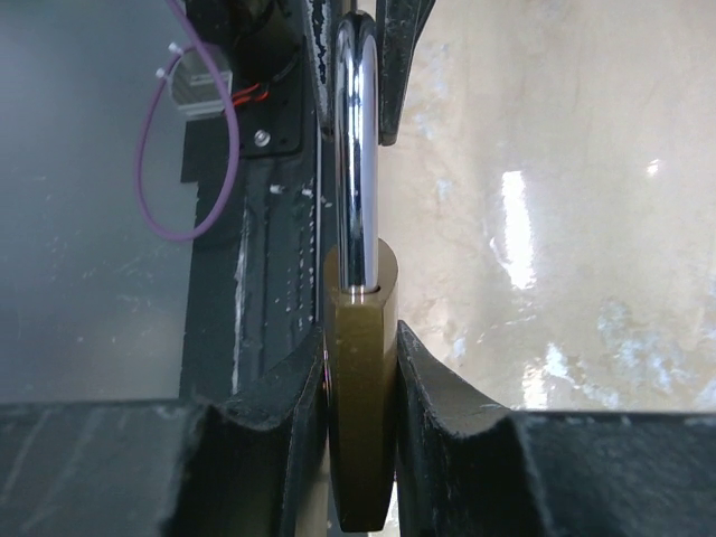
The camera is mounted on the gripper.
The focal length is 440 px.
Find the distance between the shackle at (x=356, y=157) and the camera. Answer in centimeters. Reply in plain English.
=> From the lens, the shackle at (x=356, y=157) is about 9.3 cm away.
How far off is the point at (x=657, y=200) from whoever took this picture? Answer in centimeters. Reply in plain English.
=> The z-distance from the camera to the point at (x=657, y=200) is 32.8 cm.
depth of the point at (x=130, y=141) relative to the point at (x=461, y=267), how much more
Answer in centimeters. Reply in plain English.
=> Behind the point at (x=461, y=267), at a greater camera distance, sits the point at (x=130, y=141), by 8.5 cm.
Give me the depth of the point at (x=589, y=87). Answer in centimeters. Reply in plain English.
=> Looking through the camera, the point at (x=589, y=87) is about 36.1 cm away.
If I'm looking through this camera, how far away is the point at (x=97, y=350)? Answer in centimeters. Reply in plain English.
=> From the viewpoint of this photo, the point at (x=97, y=350) is 37.5 cm away.
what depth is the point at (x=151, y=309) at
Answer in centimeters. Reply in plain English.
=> The camera is separated from the point at (x=151, y=309) by 37.6 cm.
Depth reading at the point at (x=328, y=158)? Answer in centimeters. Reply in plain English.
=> The point at (x=328, y=158) is at a depth of 39.1 cm.
